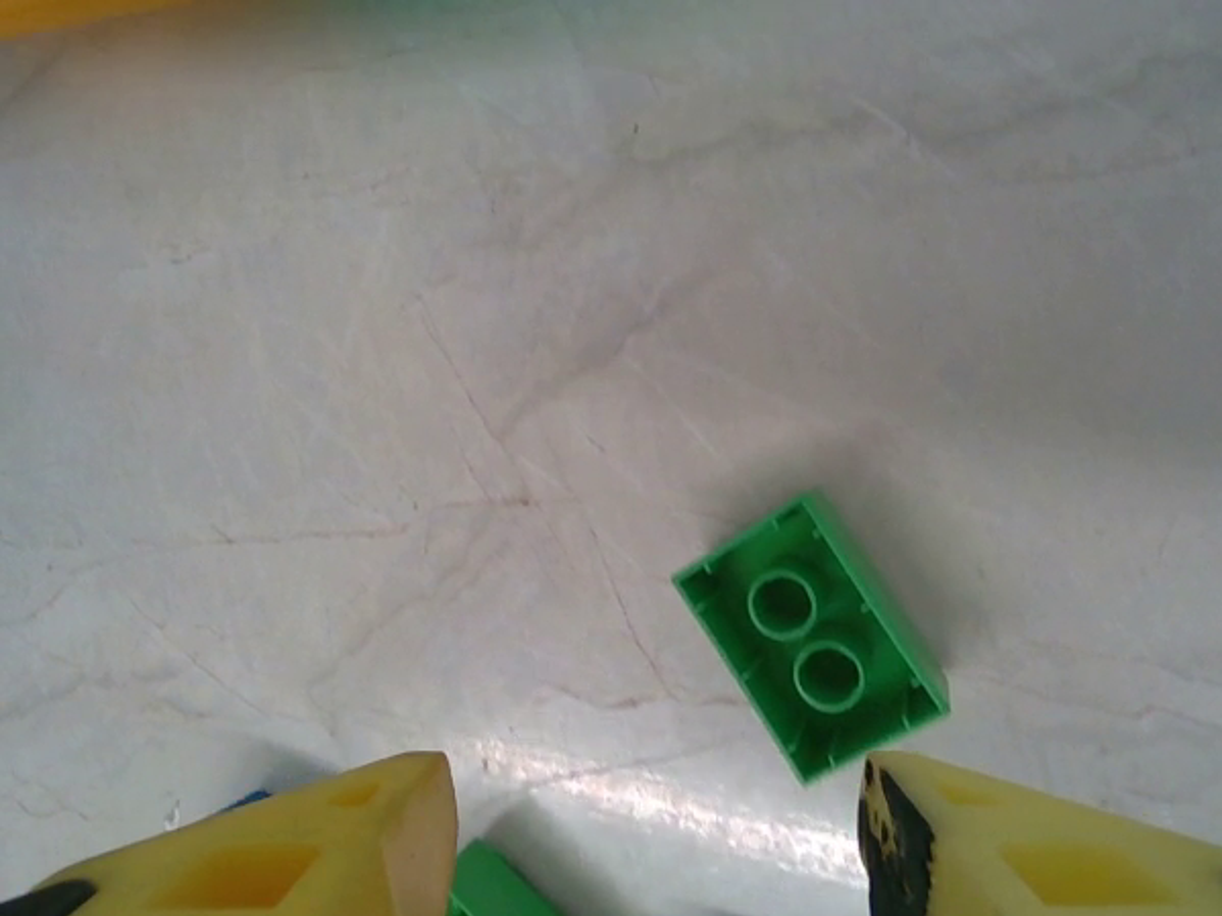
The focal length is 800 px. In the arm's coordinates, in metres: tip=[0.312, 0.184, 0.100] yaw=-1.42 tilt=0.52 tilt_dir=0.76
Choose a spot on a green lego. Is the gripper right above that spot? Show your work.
Green lego: pixel (808, 631)
Going straight down, the gripper lands at: (764, 656)
Gap right in the picture ≈ 0.008 m
Gap up in the picture ≈ 0.006 m
Picture right, in the arm's axes = (cos(yaw), sin(yaw)) = (cos(-1.42), sin(-1.42)) = (0.150, -0.989)
Picture up, in the arm's axes = (-sin(yaw), cos(yaw)) = (0.989, 0.150)
Move = gap right * picture right + gap up * picture up = 0.008 * (0.150, -0.989) + 0.006 * (0.989, 0.150) = (0.007, -0.007) m
New position = tip + move = (0.312, 0.184) + (0.007, -0.007) = (0.319, 0.177) m
Distance to move = sqrt(0.007^2 + (-0.007)^2) = 0.010 m
Lined up (within 0.02 m)? 0.010 < 0.02, so yes
